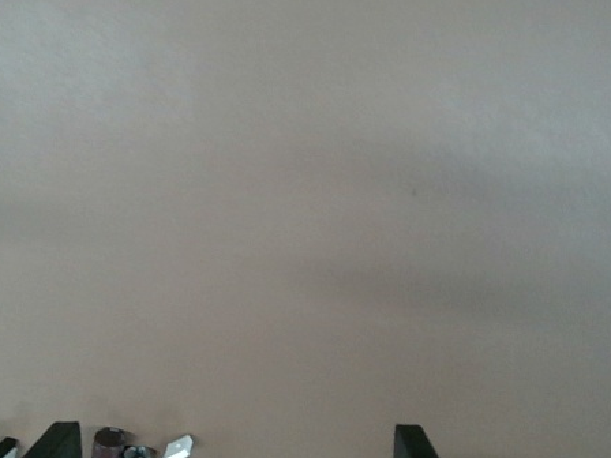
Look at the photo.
1. Quick one: depth of the spot at pixel (0, 8), in m? Format: JSON
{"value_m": 0.397}
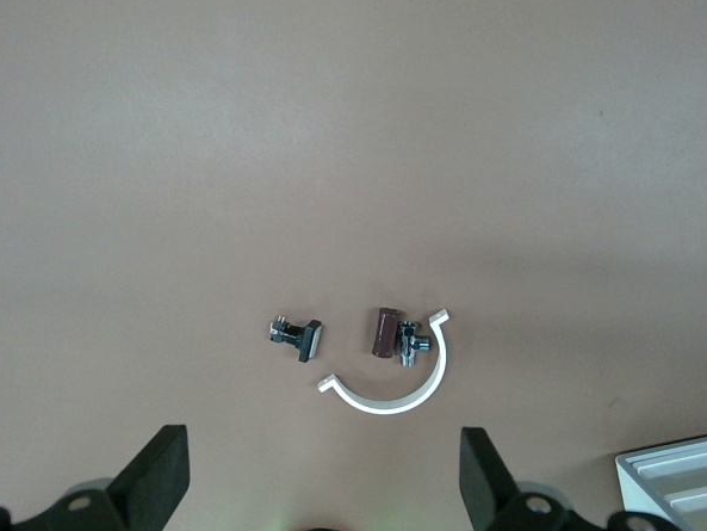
2. Quick one: depth of the spot at pixel (291, 476), in m? Format: JSON
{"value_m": 0.665}
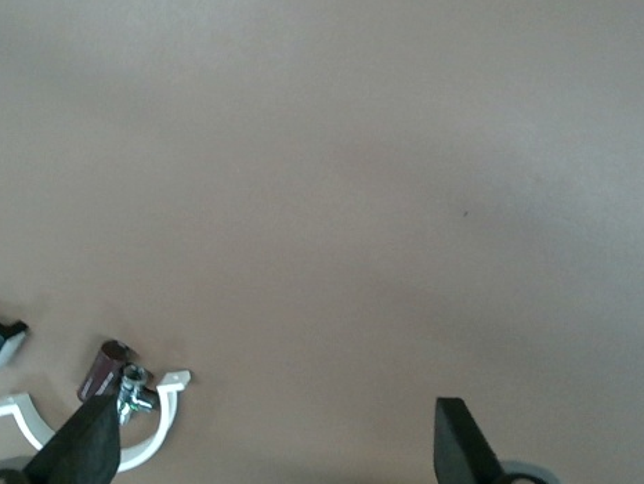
3. Quick one: depth of the spot at pixel (105, 465), in m? Format: JSON
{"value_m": 0.141}
